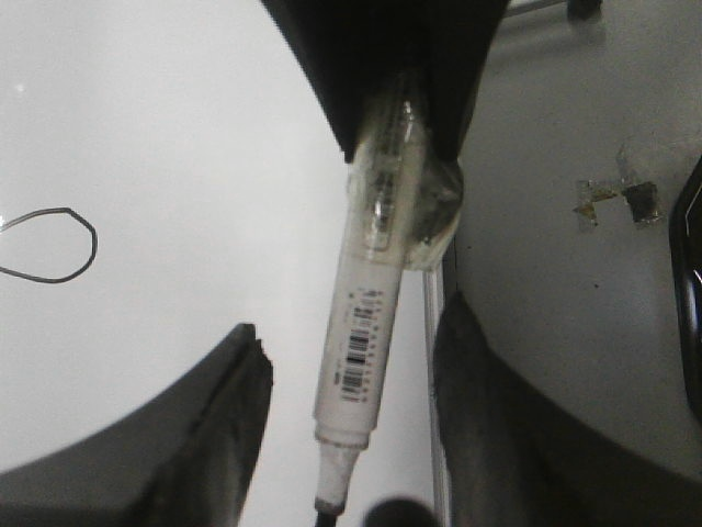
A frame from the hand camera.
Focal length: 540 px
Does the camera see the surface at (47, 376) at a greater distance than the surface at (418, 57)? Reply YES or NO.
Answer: YES.
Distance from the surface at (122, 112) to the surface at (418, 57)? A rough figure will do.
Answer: 10 inches or so.
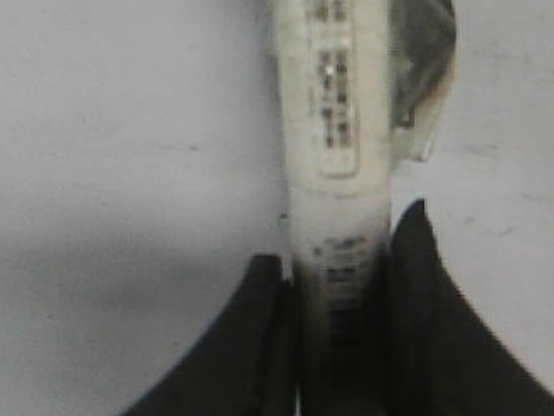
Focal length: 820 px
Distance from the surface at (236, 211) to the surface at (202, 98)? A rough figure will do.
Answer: 1 inch or so.
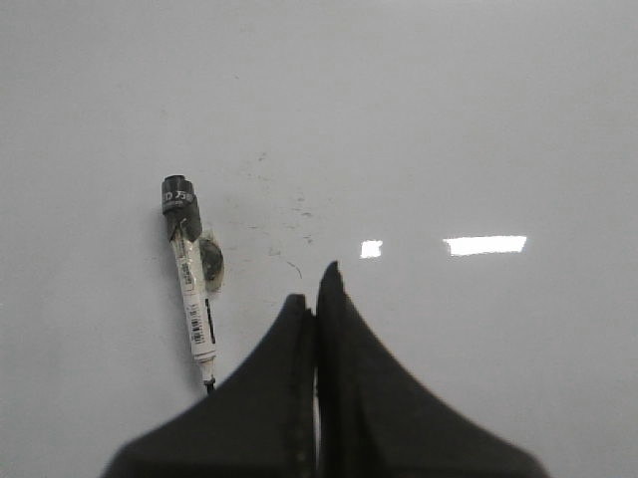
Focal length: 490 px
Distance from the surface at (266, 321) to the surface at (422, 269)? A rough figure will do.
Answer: 4 inches or so.
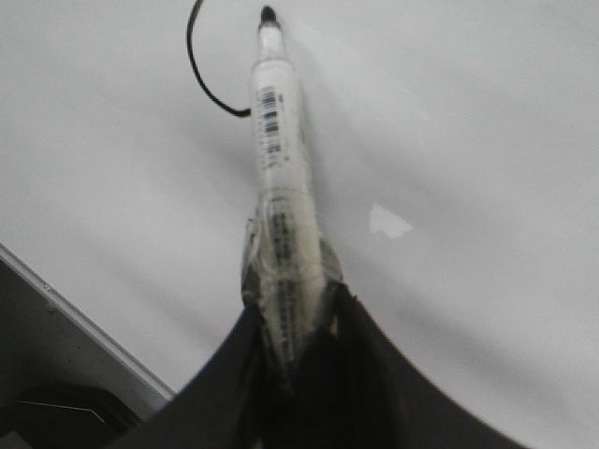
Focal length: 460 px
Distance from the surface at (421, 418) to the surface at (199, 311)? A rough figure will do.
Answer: 8 inches or so.
